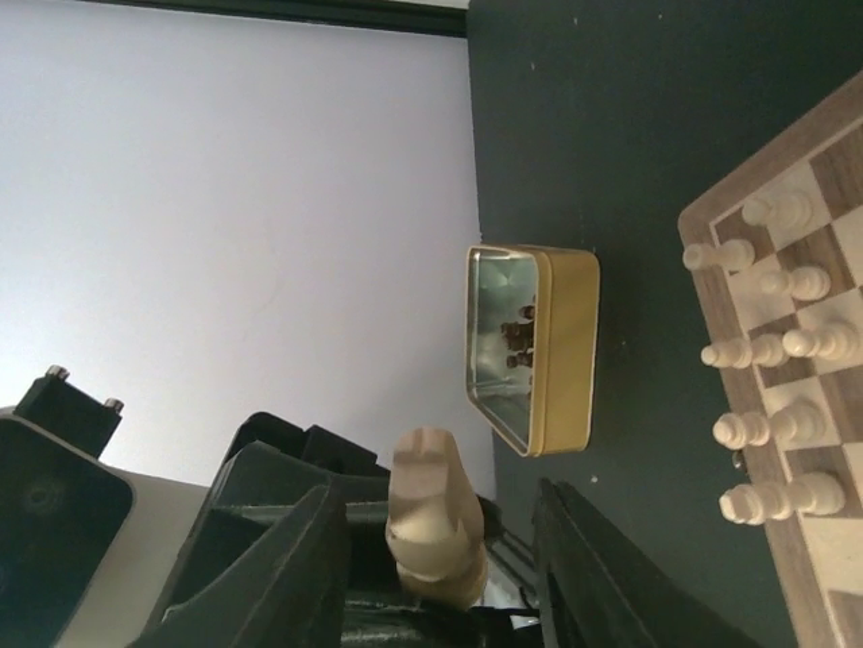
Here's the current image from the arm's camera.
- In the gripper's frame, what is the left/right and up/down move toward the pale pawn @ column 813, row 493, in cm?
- 16.3 centimeters to the right, then 9.2 centimeters down.
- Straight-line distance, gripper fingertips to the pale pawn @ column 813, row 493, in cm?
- 21.3 centimeters.
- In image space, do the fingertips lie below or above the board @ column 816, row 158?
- Below.
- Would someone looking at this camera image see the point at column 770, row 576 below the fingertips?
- Yes.
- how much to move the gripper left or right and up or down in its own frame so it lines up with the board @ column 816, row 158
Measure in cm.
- 16.7 centimeters to the right, then 3.7 centimeters up.
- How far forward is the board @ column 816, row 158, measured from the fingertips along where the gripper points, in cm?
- 17.1 centimeters.
